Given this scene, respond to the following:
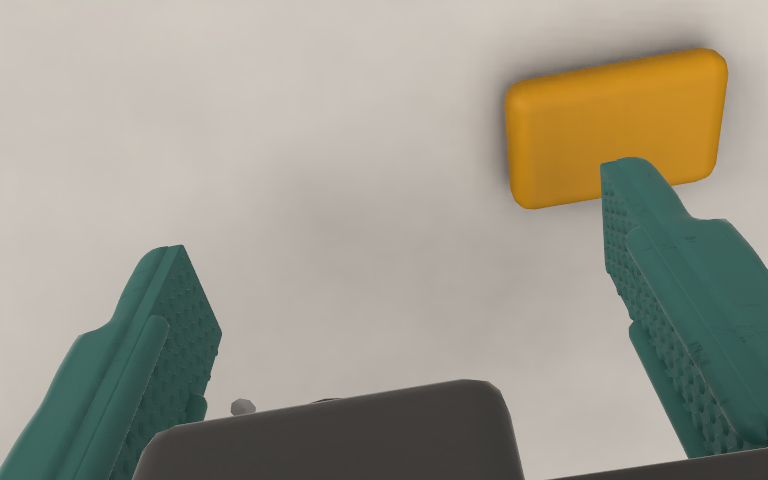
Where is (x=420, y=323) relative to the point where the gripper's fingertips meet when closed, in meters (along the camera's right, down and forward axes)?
(0.010, 0.027, 0.084)

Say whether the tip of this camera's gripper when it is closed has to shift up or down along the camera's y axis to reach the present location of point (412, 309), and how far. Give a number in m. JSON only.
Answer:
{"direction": "down", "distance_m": 0.021}

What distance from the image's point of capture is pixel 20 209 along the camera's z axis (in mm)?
206

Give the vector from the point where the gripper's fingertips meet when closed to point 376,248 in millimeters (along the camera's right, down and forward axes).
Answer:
(-5, -1, 63)

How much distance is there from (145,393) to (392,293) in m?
0.118

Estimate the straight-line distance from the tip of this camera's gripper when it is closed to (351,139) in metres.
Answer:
0.053

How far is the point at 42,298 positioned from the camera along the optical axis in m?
0.227

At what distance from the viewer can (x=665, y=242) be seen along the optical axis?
0.117 m

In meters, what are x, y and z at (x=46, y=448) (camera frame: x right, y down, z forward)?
(-0.053, 0.033, 0.105)

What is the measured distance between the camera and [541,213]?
217 mm

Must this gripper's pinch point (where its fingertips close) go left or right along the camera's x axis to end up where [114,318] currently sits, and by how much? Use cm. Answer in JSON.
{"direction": "left", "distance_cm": 5.7}

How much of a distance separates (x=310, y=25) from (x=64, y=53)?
0.066 m

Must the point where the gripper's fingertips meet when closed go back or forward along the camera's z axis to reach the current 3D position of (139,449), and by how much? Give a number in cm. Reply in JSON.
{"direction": "back", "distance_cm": 3.9}

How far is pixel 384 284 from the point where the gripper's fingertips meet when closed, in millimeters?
74

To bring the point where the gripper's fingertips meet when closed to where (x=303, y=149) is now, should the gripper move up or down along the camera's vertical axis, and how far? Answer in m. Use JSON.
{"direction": "up", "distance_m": 0.030}

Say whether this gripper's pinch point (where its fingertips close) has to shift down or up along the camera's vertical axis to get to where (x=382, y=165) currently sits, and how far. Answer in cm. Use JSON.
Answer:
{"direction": "up", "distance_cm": 2.6}

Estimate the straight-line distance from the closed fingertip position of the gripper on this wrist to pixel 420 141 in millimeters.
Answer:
53

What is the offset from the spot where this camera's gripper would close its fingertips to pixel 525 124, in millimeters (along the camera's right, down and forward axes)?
(35, -35, 24)

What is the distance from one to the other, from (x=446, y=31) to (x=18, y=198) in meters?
0.136

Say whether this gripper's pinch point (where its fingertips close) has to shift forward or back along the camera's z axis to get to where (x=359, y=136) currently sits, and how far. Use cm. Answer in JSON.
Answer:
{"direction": "forward", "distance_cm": 3.9}
